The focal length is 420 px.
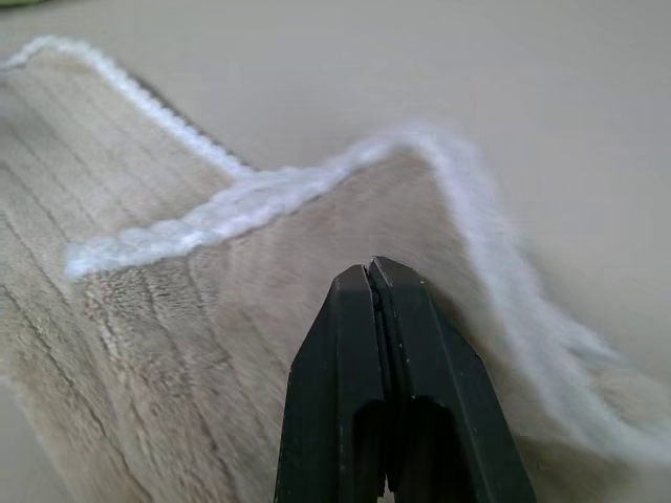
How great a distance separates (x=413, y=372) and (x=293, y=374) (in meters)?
0.018

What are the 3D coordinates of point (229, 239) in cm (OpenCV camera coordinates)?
(-2.8, -0.3, 11.5)

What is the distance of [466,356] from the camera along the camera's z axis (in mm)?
66

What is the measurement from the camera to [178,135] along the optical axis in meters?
0.183

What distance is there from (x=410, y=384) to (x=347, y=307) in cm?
1.8

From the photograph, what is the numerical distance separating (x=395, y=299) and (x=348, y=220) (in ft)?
0.120

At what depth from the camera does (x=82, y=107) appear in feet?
0.647

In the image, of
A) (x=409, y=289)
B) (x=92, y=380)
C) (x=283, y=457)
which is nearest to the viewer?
(x=283, y=457)

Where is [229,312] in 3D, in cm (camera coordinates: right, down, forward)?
(-2.6, 1.6, 10.5)

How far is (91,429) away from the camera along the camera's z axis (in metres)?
0.104

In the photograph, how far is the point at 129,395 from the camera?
0.102 meters

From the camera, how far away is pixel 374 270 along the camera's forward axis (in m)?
0.086

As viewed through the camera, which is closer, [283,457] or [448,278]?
[283,457]

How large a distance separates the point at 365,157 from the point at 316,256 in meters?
0.030

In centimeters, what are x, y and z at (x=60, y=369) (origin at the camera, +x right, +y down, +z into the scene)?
(-7.3, 3.2, 11.1)

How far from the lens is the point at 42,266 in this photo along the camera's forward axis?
5.13 inches

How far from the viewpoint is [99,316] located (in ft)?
0.366

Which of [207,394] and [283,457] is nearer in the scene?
[283,457]

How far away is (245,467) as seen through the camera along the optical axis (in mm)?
93

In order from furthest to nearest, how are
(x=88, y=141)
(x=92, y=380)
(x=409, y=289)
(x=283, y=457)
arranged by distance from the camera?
(x=88, y=141)
(x=92, y=380)
(x=409, y=289)
(x=283, y=457)

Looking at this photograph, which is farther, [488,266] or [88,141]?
[88,141]

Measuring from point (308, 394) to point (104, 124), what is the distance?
182 mm

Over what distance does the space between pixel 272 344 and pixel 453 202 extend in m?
0.054
